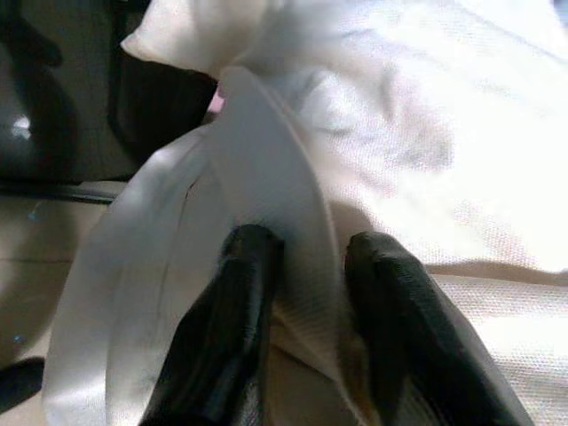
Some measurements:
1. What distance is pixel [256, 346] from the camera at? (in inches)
Pixel [256, 346] is at a depth of 2.4 inches.
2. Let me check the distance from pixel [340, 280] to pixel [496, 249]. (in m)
The direct distance between pixel [340, 280] and pixel [496, 249] works out to 0.056 meters.
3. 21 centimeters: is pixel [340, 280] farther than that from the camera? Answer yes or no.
No.
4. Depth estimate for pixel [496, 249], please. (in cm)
From where the picture was taken, pixel [496, 249] is about 10.8 centimeters away.
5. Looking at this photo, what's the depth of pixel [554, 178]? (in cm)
From where the picture was taken, pixel [554, 178] is about 11.6 centimeters away.
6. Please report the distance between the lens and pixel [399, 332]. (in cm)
Pixel [399, 332] sits 6.3 centimeters from the camera.
